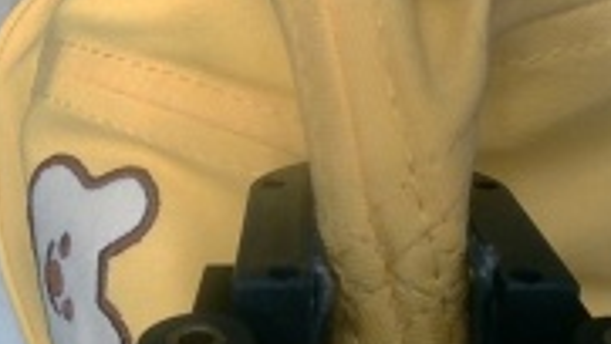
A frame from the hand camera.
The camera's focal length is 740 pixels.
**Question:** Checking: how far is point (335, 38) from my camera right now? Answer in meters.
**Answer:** 0.084 m.

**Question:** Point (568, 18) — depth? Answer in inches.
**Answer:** It's about 4.9 in away.

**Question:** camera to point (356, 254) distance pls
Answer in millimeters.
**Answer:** It's 85 mm away.

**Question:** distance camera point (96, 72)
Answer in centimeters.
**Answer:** Point (96, 72) sits about 13.2 cm away.

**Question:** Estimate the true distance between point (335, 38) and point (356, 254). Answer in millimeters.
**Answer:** The distance is about 25 mm.

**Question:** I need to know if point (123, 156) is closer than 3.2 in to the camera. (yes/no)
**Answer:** no

